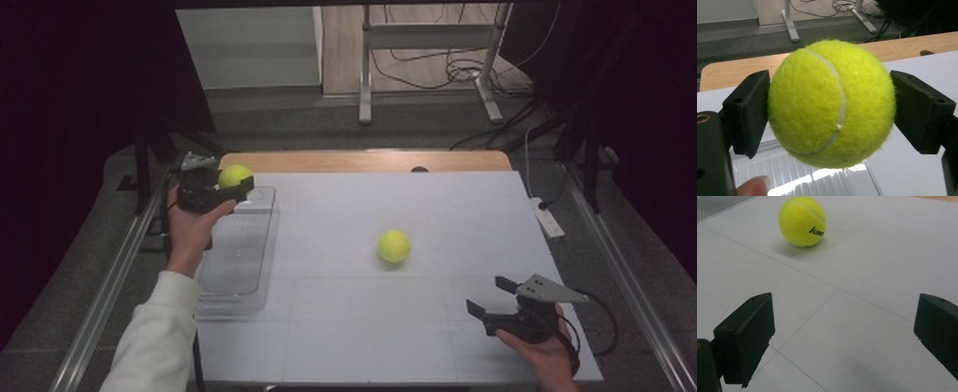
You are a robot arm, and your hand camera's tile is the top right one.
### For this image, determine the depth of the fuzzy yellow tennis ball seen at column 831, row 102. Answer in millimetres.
I'd say 78 millimetres.

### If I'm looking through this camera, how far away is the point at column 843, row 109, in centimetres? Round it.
Its depth is about 8 centimetres.

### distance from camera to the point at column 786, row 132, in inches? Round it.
The point at column 786, row 132 sits about 3 inches away.

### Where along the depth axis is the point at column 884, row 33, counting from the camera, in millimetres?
It's 1763 millimetres away.

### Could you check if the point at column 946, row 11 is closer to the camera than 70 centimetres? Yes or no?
no

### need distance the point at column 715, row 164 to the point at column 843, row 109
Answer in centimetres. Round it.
Around 5 centimetres, point to point.

